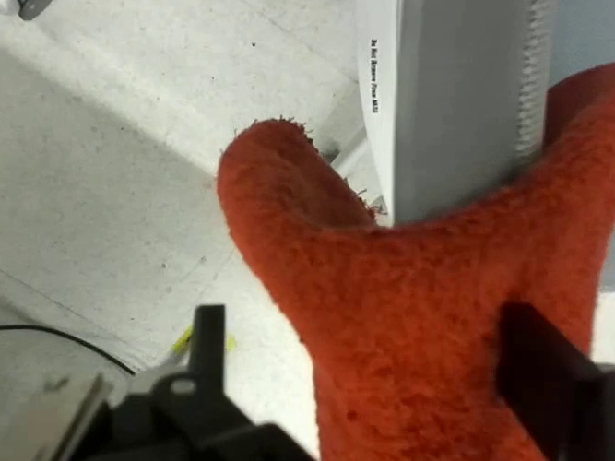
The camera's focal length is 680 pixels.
Which one's nearer, point 199,0 or point 289,455?
Answer: point 289,455
Let me check the distance from point 560,245 to point 356,103. Give it in inches.
Answer: ~39.0 inches
Taking depth into account, what's the distance between point 324,106 and point 289,455? Give it in inches.
Answer: ~41.4 inches
Tell me the distance from the viewpoint to point 170,44. Give it in inches.
Answer: ~41.9 inches
